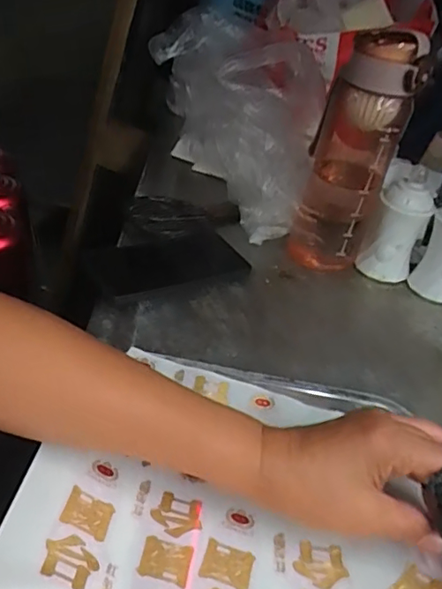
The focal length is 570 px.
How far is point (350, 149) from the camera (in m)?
0.533
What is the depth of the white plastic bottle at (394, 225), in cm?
60.2
